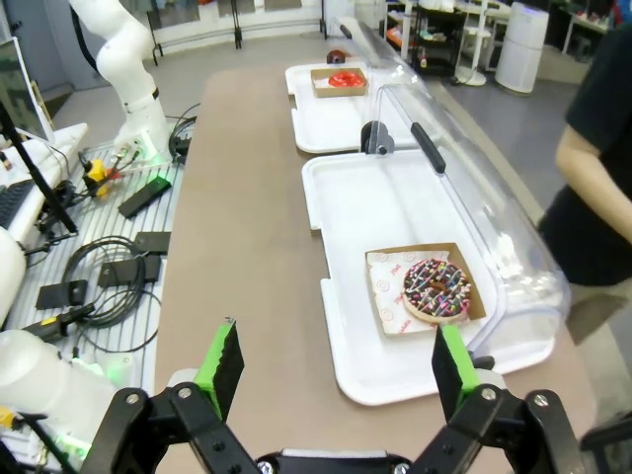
depth of the spot at pixel <125, 280> ... 686 millimeters
range the spot at pixel <227, 210> to the spot at pixel <125, 280> ... 289 millimeters
the spot at pixel <513, 306> distance to camera ... 291 millimeters
